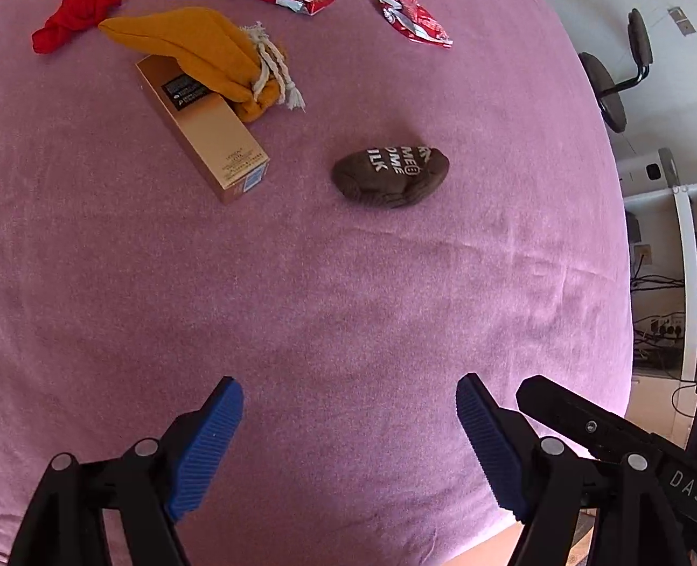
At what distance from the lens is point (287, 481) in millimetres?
205

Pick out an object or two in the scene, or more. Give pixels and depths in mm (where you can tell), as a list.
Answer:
- tan cardboard box (208, 128): 167 mm
- office chair (604, 82)
- mustard cloth (197, 50): 133 mm
- red cloth (79, 10)
- pink bed (294, 312): 217 mm

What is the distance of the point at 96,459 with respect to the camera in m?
0.154

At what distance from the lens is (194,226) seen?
19.5 cm

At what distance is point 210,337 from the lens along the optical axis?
0.641 feet

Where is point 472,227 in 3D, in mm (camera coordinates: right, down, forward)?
(110, -50, 278)

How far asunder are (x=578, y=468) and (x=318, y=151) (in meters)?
0.236

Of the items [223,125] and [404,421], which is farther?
[404,421]

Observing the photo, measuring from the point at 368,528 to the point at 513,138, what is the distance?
414 mm

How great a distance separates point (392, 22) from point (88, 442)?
448mm

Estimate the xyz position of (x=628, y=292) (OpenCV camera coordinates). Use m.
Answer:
(0.504, 0.011, 0.438)

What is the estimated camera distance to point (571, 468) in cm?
6.0

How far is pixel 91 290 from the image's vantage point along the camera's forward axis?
0.544 feet

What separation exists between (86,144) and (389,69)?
0.847ft

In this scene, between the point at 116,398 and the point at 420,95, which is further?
the point at 420,95

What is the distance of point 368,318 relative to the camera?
0.776 ft

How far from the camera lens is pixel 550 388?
4.85 inches
